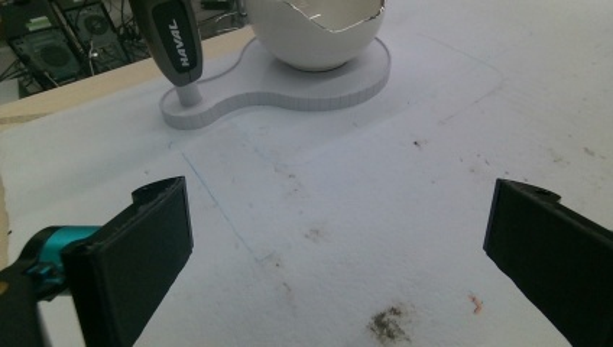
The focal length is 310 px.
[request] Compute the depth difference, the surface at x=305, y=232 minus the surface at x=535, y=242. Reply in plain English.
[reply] The surface at x=305, y=232 is farther from the camera than the surface at x=535, y=242 by 5.6 in.
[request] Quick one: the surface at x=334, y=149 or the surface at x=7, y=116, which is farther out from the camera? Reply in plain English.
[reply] Out of the surface at x=7, y=116 and the surface at x=334, y=149, the one further from the camera is the surface at x=7, y=116.
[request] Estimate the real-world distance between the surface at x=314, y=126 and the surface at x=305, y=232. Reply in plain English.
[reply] A string stretched from the surface at x=314, y=126 to the surface at x=305, y=232 would measure 4.4 in.
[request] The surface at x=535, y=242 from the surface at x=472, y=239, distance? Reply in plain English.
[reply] Measured point to point, the surface at x=535, y=242 and the surface at x=472, y=239 are 5.9 in apart.
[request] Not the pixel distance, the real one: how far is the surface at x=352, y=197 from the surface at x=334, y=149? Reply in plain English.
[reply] The distance from the surface at x=352, y=197 to the surface at x=334, y=149 is 2.1 in.
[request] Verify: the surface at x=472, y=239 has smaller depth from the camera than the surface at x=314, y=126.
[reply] Yes.
